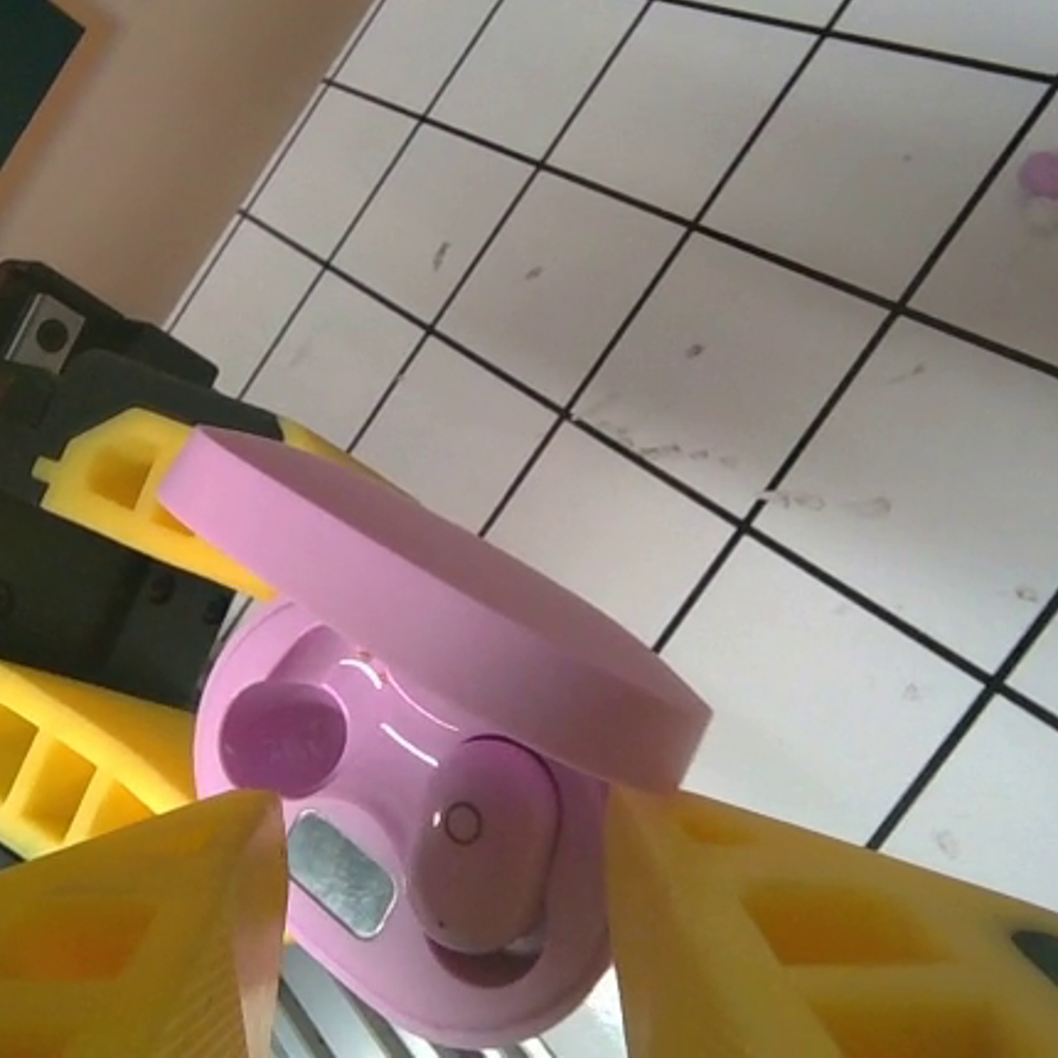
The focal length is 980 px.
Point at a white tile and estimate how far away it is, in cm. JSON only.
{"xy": [963, 473], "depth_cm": 33.3}
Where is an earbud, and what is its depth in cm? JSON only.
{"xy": [493, 813], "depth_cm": 9.9}
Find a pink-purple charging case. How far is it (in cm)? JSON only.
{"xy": [500, 756], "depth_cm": 10.1}
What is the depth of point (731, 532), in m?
0.37
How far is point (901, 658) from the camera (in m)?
0.33
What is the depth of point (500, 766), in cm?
10.0
